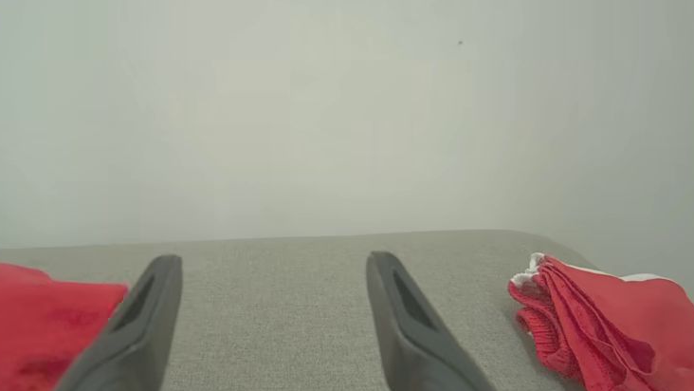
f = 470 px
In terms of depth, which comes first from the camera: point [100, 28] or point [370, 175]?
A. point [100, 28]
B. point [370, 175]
A
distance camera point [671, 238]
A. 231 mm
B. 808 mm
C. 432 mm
B
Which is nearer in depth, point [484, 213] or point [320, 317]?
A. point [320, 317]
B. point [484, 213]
A
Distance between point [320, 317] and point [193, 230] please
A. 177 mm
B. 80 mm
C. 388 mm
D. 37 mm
C
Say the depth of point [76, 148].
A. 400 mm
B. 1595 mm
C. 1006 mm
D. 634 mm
D
